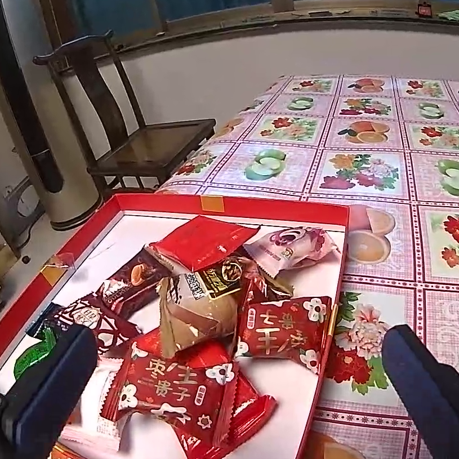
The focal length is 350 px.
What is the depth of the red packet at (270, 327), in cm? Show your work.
True size ~ 5.4 cm
Opposite edges: (240, 323), (327, 335)
Apparent size = sqrt((327 - 240)**2 + (335 - 323)**2) = 88 px
Distance = focal length * true size / apparent size = 350 * 5.4 / 88 = 21.5 cm
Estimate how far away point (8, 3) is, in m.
1.172
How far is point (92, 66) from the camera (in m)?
1.254
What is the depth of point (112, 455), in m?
0.173
